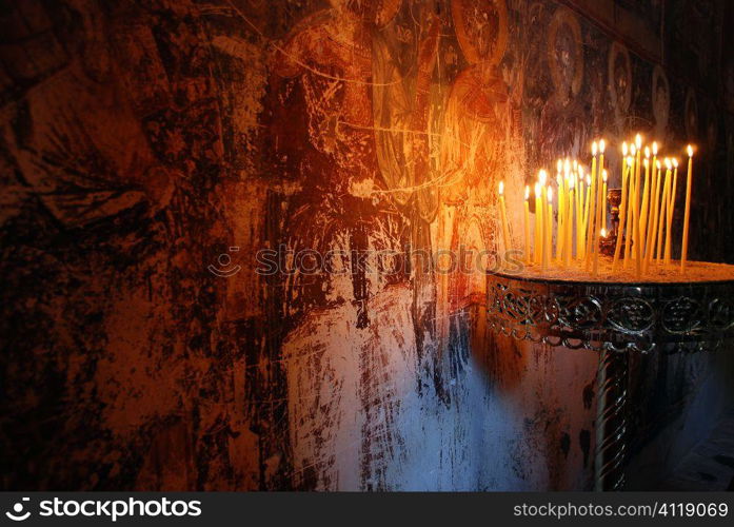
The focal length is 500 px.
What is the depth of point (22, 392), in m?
0.599
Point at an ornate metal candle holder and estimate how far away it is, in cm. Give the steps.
Pixel: (611, 333)
Opposite edges: (489, 323), (731, 339)
Size in pixels = √((731 − 489)² + (339 − 323)²) = 243 px
True size ≈ 37.3 cm
Depth = focal length × true size / size in pixels = 500 × 37.3 / 243 = 76.7 cm
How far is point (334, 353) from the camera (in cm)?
89.5
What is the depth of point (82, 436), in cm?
64.2
